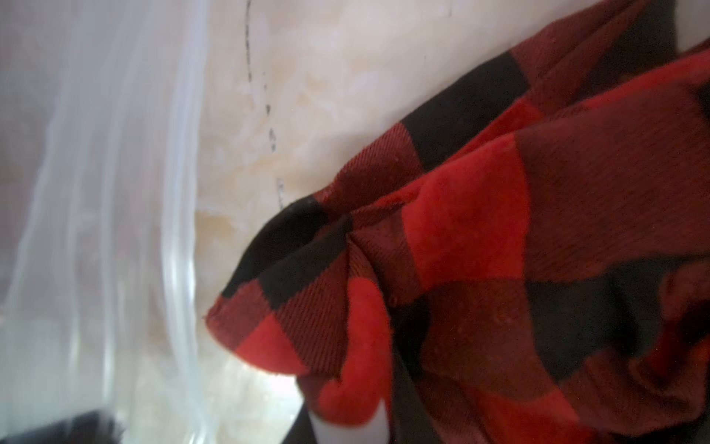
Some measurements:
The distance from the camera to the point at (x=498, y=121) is 9 centimetres.
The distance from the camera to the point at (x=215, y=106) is 11 centimetres.
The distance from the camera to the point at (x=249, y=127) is 11 centimetres.
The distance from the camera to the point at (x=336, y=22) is 10 centimetres.
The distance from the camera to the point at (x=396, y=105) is 10 centimetres.
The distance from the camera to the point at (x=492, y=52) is 9 centimetres.
